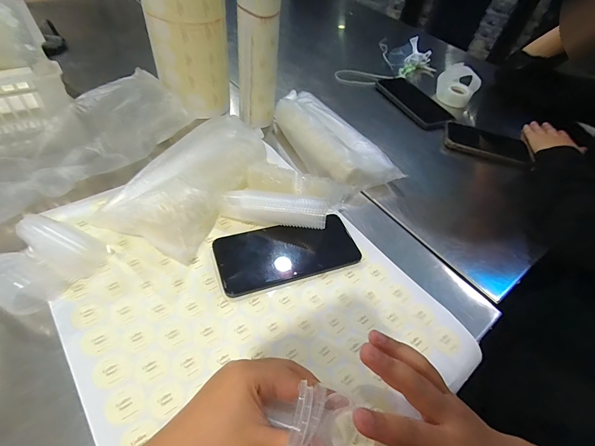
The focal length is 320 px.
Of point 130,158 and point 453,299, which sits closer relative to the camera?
point 453,299

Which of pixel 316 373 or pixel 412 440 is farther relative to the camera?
pixel 316 373

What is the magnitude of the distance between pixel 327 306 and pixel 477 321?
0.538ft

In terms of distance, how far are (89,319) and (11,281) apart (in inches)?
2.83

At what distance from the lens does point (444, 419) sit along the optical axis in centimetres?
21.3

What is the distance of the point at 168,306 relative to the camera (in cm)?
31.5

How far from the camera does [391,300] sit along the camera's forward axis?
34.9 cm

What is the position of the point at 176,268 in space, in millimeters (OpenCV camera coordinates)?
(-130, 49, 345)

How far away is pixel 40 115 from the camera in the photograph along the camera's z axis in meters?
0.386

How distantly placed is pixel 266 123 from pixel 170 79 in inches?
6.22

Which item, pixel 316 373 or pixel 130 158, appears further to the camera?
pixel 130 158

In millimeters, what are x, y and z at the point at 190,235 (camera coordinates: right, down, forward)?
(-113, 13, 335)

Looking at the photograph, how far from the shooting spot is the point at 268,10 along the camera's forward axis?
0.404 meters

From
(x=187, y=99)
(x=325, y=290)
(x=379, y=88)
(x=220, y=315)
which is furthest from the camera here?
(x=379, y=88)

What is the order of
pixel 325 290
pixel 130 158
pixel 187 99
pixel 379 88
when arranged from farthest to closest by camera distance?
pixel 379 88
pixel 187 99
pixel 130 158
pixel 325 290

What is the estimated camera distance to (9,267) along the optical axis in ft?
0.954

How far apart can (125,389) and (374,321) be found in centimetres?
23.4

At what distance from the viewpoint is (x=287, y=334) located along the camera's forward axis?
311 millimetres

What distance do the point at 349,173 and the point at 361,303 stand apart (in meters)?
0.176

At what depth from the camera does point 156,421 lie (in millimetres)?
253

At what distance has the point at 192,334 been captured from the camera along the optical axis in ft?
0.985

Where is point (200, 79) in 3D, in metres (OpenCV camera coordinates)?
(-0.146, -0.217, 0.484)

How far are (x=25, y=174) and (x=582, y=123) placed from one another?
1008mm
